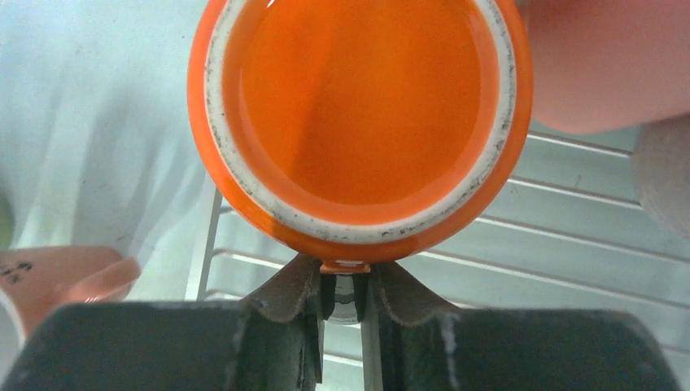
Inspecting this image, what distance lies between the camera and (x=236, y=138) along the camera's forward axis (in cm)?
8.2

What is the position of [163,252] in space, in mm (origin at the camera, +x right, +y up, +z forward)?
(-127, -39, 239)

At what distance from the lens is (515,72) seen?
83 mm

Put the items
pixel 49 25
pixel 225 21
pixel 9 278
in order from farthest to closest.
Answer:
pixel 49 25 → pixel 9 278 → pixel 225 21

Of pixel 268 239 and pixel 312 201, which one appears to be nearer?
pixel 312 201

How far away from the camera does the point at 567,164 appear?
219 mm

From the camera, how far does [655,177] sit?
161 millimetres

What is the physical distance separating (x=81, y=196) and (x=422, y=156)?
251 mm

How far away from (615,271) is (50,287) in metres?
0.323

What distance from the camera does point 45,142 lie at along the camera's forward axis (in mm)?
236

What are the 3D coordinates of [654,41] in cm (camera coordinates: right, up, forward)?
(9.5, 4.7, 10.7)

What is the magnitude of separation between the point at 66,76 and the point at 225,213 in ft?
0.457

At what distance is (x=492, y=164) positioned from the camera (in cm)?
8.2

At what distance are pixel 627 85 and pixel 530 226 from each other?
0.116m

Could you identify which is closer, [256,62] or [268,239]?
[256,62]

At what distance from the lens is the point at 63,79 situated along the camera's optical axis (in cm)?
23.1

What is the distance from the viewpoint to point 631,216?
22.0 cm
